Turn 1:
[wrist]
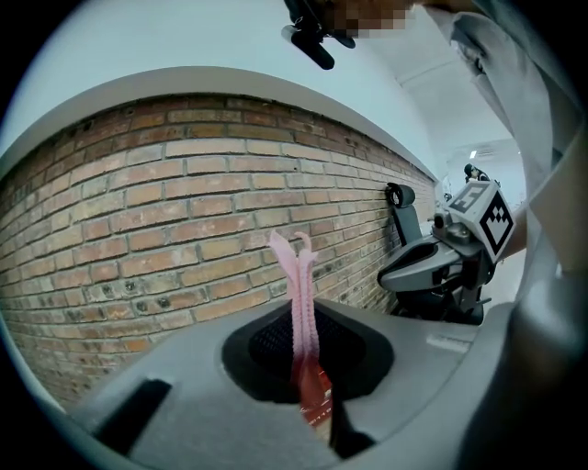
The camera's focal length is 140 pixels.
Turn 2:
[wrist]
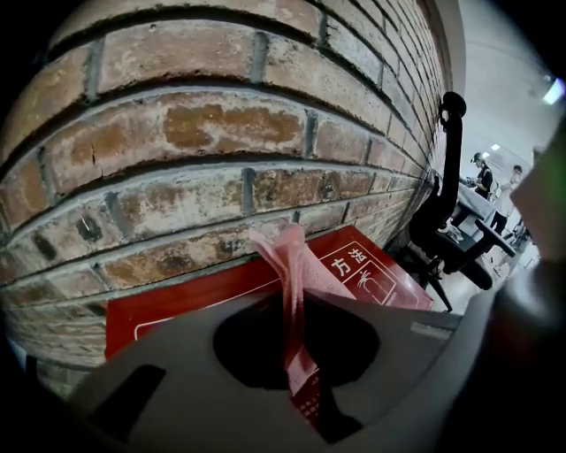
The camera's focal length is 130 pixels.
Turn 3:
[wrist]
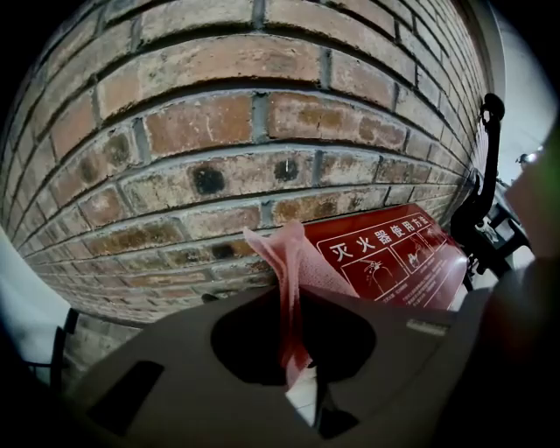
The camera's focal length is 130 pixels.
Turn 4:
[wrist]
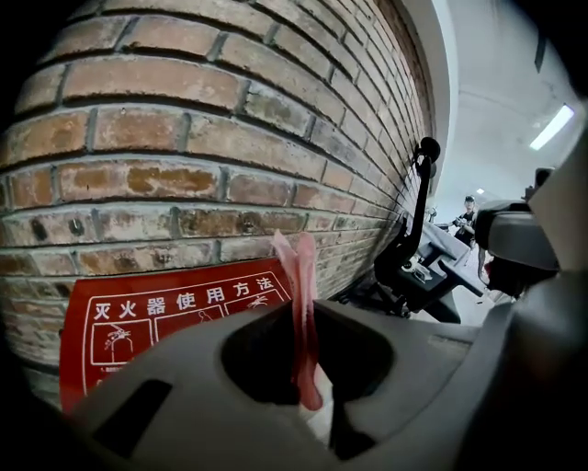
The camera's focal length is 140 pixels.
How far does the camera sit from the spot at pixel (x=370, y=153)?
approx. 13.2 in
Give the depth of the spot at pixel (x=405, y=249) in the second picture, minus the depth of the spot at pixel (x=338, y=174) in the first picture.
12.8 in
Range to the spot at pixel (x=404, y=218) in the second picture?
approx. 32.1 in
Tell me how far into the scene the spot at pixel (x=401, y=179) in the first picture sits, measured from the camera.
approx. 38.5 in
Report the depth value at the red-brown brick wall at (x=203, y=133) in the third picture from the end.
approx. 3.0 in
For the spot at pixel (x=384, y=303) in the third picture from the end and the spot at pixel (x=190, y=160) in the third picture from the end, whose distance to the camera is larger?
the spot at pixel (x=384, y=303) in the third picture from the end
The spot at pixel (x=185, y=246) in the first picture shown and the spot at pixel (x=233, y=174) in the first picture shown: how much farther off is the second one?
approx. 2.1 in
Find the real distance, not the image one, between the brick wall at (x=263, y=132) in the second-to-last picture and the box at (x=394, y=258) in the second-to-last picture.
approx. 8.4 in
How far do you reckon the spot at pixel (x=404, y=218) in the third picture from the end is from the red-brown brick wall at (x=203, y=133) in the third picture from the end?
approx. 47.8 in
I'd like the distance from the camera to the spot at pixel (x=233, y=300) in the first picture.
approx. 14.7 in
